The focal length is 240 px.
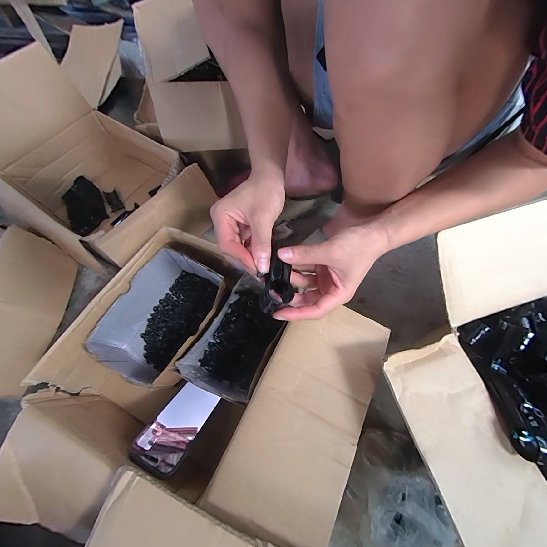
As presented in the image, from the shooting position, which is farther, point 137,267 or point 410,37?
point 137,267

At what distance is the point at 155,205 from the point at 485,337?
59.2cm

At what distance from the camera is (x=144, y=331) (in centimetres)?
47.1

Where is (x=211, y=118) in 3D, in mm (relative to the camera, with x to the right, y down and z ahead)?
(-143, -360, 550)

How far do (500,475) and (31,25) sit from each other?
1.523 m

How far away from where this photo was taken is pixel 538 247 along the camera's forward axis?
1.124ft

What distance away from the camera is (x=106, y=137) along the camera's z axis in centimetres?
65.9

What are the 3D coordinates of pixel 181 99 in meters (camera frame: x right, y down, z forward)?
(-0.202, -0.383, 0.522)

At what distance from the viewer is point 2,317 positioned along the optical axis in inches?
16.90

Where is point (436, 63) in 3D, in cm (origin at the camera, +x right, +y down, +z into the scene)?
(10.7, -13.8, 15.6)

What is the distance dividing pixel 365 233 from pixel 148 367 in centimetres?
43.6

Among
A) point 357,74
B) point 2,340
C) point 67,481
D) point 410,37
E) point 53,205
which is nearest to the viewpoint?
point 410,37

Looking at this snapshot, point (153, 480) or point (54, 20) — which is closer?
point (153, 480)

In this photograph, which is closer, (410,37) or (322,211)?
(410,37)

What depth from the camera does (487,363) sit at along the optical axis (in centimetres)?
31.4

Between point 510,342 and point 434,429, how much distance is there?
17.8cm

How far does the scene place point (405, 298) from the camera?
1.664ft

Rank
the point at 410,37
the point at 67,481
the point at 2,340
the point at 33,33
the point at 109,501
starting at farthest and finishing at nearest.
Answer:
the point at 33,33
the point at 2,340
the point at 67,481
the point at 109,501
the point at 410,37

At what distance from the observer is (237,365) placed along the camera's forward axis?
1.377ft

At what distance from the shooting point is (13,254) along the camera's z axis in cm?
45.4

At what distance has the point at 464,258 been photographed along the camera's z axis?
1.068 feet

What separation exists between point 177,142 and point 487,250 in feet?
2.076

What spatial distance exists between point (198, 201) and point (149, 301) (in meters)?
0.241
